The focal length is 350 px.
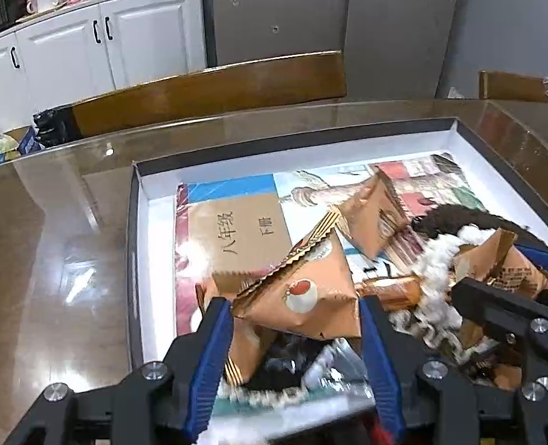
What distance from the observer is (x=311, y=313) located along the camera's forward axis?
0.123 metres

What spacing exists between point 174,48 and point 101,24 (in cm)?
36.0

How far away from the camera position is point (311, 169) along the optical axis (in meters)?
0.289

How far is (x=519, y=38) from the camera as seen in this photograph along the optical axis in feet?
2.647

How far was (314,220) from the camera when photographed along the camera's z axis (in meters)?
0.252

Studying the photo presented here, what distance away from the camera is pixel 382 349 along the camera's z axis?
89 mm

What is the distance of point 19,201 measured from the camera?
0.951 ft

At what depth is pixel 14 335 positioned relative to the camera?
7.59 inches

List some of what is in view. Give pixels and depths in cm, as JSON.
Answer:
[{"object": "pouch", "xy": [305, 297], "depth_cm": 12.2}]

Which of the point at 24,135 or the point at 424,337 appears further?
the point at 24,135

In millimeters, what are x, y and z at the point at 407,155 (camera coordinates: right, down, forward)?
(125, -63, 302)

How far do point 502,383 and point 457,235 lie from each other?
0.332ft

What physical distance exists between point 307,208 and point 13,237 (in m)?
0.274

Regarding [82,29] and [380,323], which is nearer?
[380,323]

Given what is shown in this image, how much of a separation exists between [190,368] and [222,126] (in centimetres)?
31.7

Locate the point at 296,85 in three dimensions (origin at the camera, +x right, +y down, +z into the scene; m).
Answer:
(0.030, -0.194, 0.461)

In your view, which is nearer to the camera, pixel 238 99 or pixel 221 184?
pixel 221 184

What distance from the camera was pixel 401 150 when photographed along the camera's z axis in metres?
0.303
